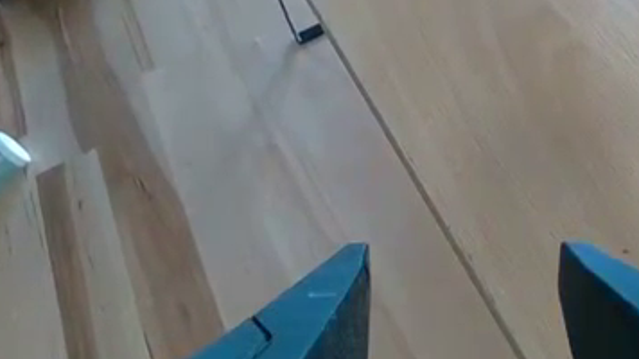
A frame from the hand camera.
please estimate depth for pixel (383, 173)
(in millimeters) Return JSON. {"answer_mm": 368}
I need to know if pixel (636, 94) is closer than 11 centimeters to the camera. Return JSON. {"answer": false}
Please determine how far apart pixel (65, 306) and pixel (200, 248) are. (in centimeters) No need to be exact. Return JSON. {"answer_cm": 9}
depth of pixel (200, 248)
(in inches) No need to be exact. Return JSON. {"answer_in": 15}
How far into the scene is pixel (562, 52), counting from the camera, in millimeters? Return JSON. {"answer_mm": 201}
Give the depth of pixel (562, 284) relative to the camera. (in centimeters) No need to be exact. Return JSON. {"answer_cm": 10}
